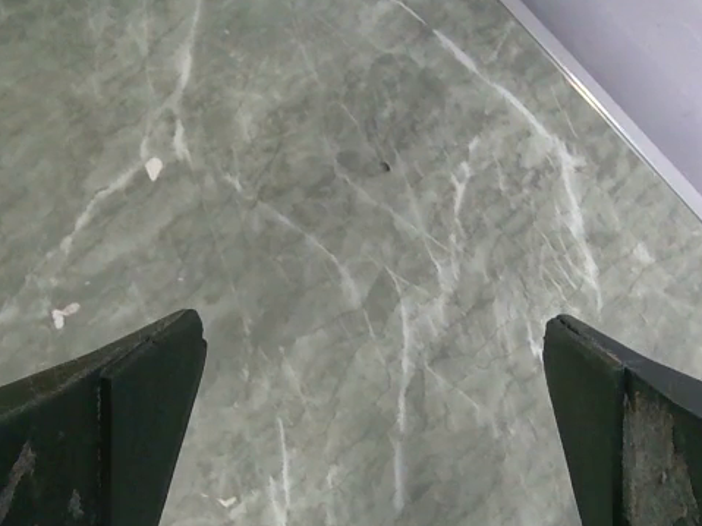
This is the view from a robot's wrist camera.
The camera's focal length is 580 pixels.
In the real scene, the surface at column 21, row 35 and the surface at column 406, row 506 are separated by 0.279 meters, point to point.
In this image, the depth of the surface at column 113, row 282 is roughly 0.248 meters.
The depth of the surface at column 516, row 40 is 0.295 meters.
